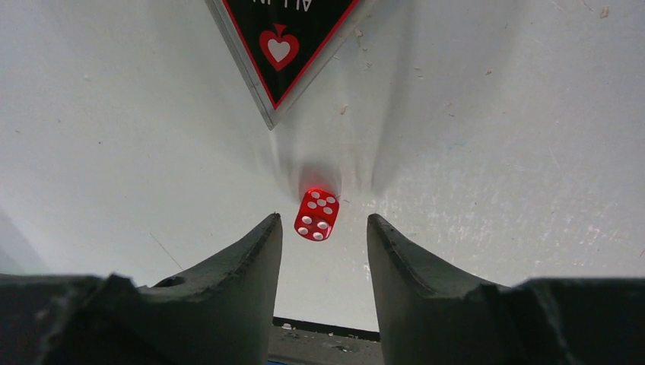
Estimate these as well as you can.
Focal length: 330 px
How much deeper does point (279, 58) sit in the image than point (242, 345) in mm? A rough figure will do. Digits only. 41
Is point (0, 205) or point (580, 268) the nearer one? point (580, 268)
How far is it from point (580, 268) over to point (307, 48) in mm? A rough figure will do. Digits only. 162
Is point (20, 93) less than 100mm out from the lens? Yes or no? no
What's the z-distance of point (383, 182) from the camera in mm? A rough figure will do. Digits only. 150
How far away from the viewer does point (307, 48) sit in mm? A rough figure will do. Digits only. 115
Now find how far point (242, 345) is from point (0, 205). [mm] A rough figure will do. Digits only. 248
